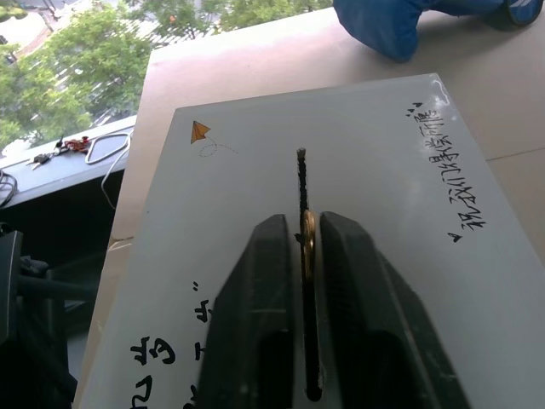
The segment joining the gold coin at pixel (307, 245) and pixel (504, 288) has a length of 5.9 cm.
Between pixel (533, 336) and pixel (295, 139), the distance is 10.4 cm.
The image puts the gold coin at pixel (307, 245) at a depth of 9.5 cm.
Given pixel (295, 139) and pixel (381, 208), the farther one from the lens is pixel (295, 139).
